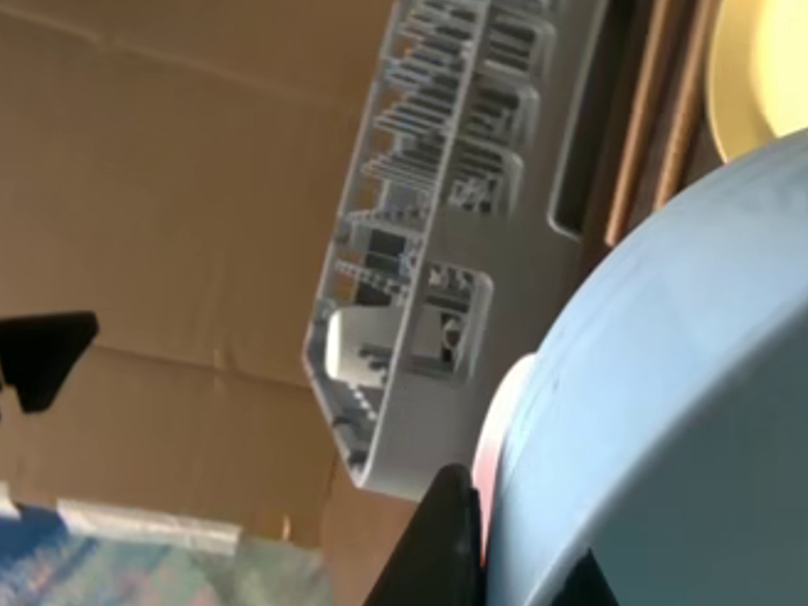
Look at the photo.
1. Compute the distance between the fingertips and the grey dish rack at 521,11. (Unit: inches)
16
